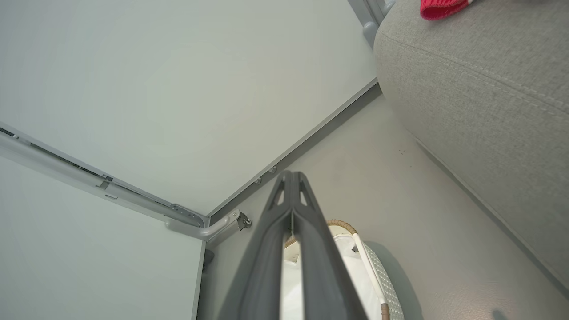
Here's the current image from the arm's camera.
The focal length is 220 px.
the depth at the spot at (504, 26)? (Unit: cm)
It's roughly 18 cm from the lens.
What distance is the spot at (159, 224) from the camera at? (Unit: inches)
Somewhere near 31 in.
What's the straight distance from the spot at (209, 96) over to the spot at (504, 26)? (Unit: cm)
I get 64 cm.
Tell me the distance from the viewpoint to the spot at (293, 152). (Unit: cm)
Looks like 92 cm.
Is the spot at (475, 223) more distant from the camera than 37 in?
Nope
